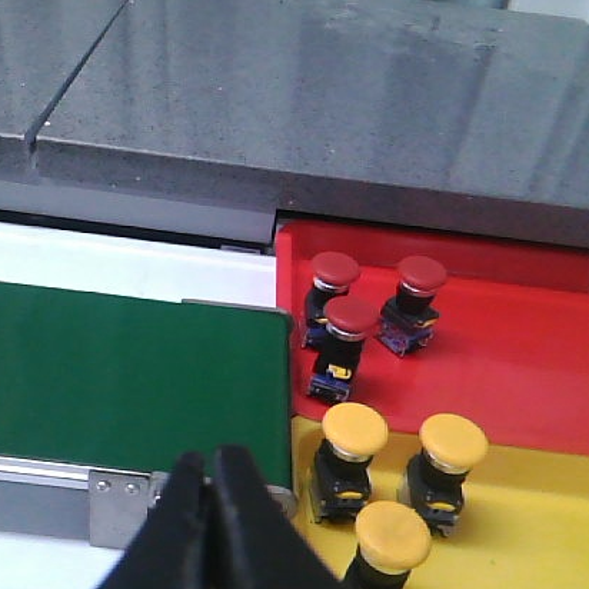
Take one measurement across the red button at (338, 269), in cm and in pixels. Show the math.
Physical span ≈ 3.5 cm
Edges: (313, 269), (359, 269)
Span in the image = 359 − 313 = 46 px
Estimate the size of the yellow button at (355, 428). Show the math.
Physical span ≈ 3.7 cm
Edges: (327, 414), (385, 444)
Span in the image = √((385 − 327)² + (444 − 414)²) = 65 px
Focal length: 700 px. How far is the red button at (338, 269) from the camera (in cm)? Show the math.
Depth = focal length × physical span / span in the image = 700 × 3.5 / 46 = 53.3 cm
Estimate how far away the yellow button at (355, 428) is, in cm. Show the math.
Depth = focal length × physical span / span in the image = 700 × 3.7 / 65 = 39.8 cm
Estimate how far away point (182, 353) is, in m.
0.45
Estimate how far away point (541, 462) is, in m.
0.47
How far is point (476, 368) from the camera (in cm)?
56.7
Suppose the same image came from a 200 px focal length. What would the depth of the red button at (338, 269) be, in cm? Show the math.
Depth = focal length × physical span / span in the image = 200 × 3.5 / 46 = 15.2 cm
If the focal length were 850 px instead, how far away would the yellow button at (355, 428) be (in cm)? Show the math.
Depth = focal length × physical span / span in the image = 850 × 3.7 / 65 = 48.4 cm
